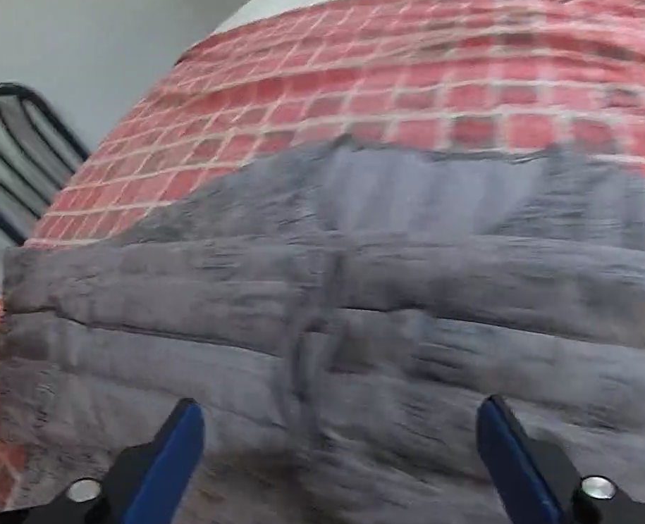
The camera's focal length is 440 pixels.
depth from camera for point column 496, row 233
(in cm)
It's 23.9 centimeters away.
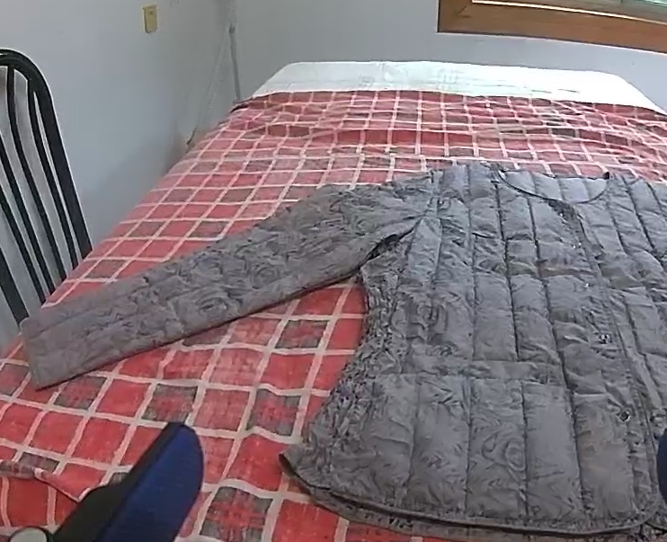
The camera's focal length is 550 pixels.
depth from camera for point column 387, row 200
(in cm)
It's 67.7 centimeters away.
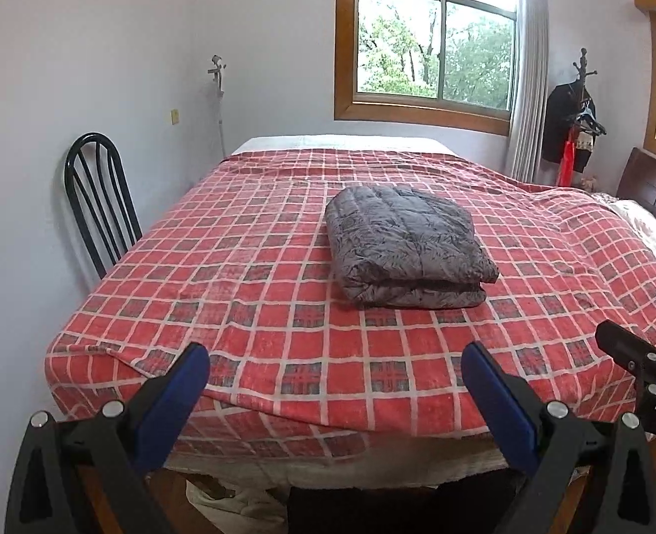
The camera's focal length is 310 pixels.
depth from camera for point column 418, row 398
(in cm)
It's 29.0 centimeters away.
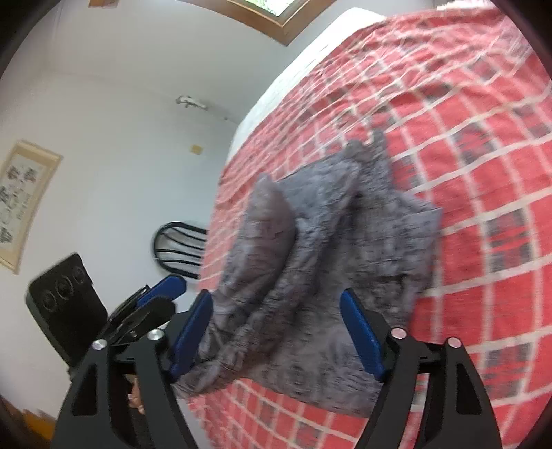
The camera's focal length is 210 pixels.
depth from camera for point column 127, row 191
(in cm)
It's 118.9 centimeters away.
